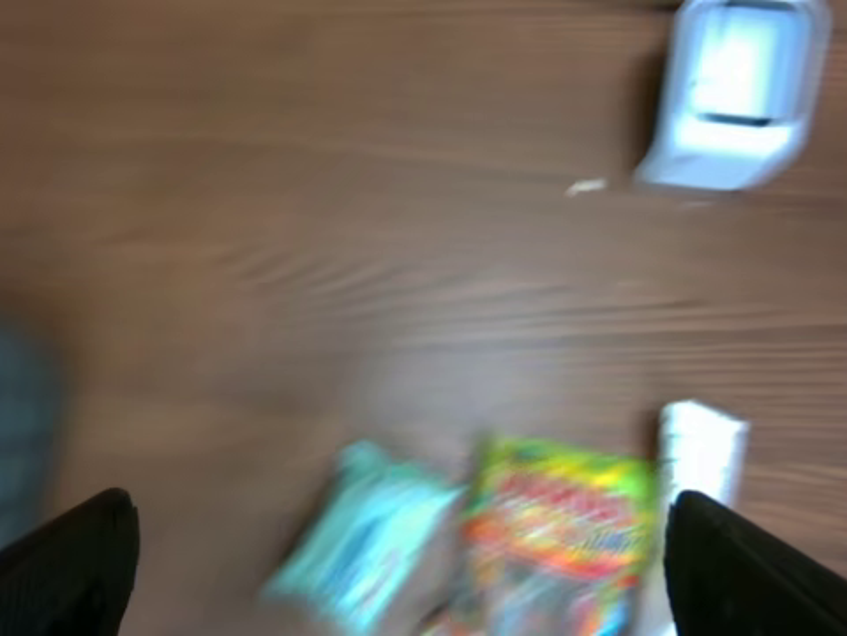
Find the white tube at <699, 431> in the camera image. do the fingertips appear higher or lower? The fingertips are lower in the camera image.
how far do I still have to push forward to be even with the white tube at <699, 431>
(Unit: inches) I'd say 10.1 inches.
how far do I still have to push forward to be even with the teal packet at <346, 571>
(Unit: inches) I'd say 7.6 inches.
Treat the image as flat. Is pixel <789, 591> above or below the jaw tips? In the image, pixel <789, 591> is below the jaw tips.
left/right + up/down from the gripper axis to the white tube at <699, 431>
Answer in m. Go 0.215 metres right and 0.174 metres down.
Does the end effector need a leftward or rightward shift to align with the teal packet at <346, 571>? Pretty sure it's left.
